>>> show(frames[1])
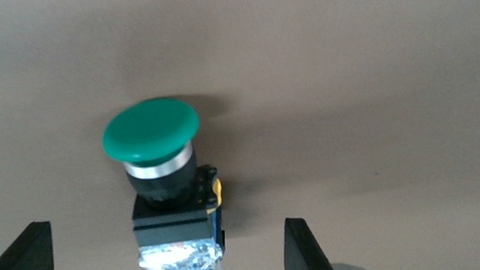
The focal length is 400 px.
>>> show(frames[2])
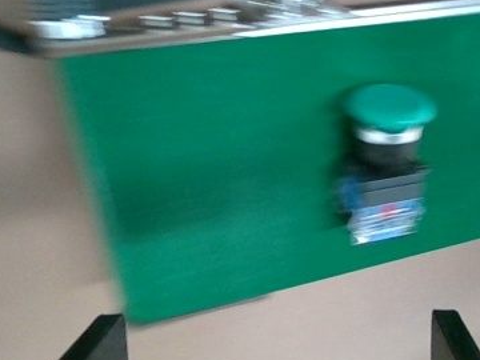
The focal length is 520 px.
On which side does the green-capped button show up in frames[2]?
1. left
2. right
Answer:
2
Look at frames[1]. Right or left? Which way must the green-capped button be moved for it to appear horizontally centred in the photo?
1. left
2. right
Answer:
2
